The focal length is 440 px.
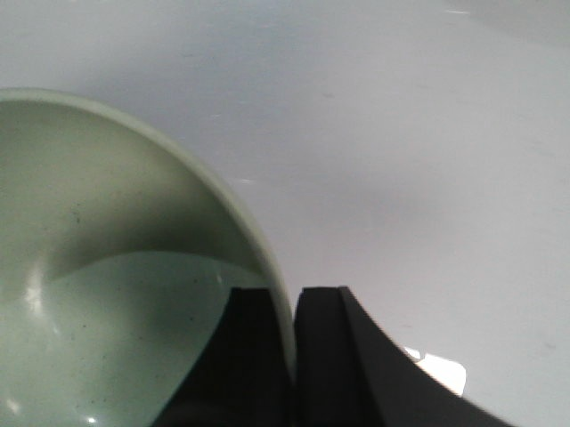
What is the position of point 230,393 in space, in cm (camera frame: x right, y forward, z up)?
(-0.9, 7.5, -3.3)

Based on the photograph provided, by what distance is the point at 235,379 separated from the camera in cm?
7.9

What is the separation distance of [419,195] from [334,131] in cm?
5.2

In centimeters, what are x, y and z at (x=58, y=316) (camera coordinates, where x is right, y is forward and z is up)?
(-7.8, 15.4, -3.9)

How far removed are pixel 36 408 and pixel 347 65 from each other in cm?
19.3

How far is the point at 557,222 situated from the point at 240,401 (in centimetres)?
19.0

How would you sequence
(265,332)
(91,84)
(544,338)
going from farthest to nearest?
(91,84)
(544,338)
(265,332)

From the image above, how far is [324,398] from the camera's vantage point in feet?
0.255

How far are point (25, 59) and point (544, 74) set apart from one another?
26.8 centimetres

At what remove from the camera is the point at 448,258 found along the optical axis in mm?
211

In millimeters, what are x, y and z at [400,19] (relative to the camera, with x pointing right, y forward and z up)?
(59, 219, 91)

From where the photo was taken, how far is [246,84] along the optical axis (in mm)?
227

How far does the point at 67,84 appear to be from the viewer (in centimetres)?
23.8

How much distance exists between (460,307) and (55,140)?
184mm

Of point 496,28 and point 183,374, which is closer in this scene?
point 183,374

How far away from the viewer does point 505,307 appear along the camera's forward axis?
20.6 centimetres

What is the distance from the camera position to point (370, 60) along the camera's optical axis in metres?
0.220

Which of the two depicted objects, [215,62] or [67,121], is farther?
[215,62]

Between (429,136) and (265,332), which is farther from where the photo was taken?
(429,136)

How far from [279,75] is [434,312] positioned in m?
0.140

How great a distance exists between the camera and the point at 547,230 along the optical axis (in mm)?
206

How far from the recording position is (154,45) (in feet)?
0.767

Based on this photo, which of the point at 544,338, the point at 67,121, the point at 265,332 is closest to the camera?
the point at 265,332
